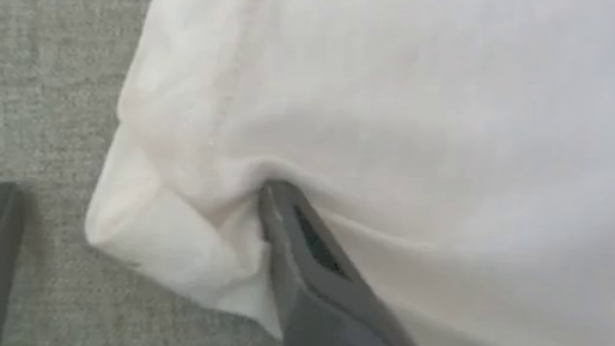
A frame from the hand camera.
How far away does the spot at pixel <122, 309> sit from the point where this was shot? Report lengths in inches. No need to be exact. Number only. 4
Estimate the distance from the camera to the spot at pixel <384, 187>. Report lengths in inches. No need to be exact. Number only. 4
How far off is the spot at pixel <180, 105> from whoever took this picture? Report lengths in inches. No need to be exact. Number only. 4
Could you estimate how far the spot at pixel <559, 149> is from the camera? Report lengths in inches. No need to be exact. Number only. 5
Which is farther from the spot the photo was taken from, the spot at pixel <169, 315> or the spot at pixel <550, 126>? spot at pixel <550, 126>
